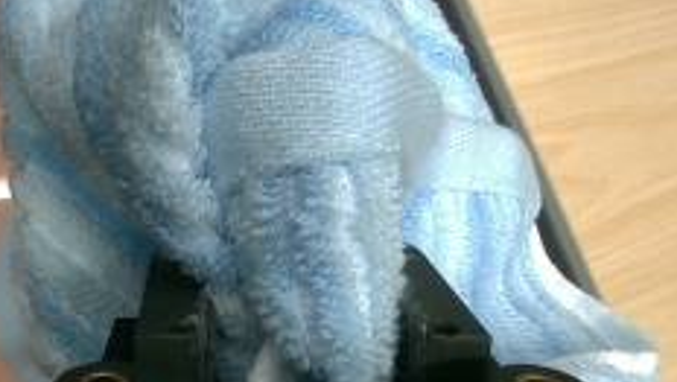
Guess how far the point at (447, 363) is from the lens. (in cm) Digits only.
7.6
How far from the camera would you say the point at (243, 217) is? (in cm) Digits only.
8.1
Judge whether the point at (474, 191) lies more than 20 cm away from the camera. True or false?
False
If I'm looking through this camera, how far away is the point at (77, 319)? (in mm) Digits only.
94
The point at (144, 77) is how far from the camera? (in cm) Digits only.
8.1
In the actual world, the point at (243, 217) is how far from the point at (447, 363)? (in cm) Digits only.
3.0
